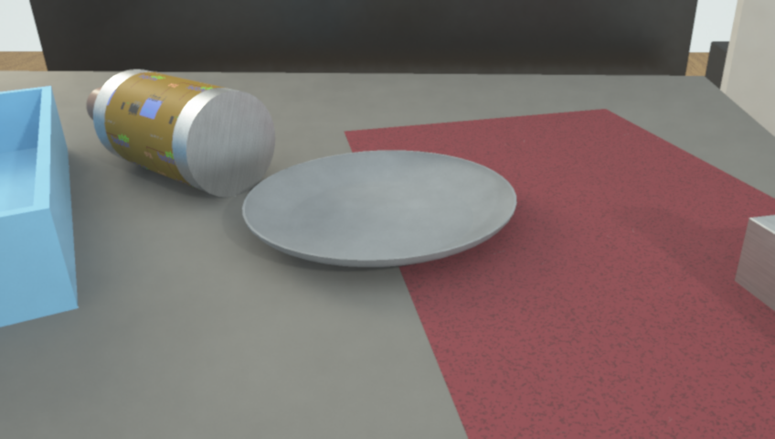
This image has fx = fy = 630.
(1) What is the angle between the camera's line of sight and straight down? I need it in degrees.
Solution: 65
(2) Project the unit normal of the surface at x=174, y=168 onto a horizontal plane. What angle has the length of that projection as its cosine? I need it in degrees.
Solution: 19
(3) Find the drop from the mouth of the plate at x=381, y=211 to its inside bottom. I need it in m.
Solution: 0.013
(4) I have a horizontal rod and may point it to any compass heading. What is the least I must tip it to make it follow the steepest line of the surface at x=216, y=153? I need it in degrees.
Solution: 90
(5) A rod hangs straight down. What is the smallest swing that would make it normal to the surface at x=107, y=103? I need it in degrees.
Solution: 58
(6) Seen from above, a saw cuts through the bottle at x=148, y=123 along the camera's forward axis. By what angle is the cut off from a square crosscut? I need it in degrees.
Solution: 41
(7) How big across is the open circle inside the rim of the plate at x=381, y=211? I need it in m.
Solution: 0.153
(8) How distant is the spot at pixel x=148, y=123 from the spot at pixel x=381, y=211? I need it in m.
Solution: 0.160
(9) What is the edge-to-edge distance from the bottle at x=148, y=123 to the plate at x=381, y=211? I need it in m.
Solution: 0.023
